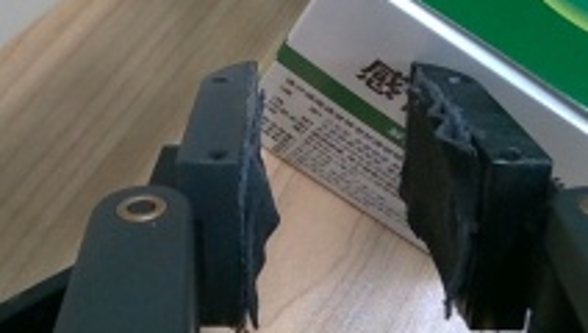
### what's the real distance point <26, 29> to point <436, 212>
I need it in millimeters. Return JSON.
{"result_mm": 114}

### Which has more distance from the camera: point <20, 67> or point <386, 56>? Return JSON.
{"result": "point <20, 67>"}

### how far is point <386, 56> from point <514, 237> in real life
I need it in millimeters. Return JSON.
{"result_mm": 32}

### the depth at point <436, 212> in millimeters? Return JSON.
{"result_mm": 86}

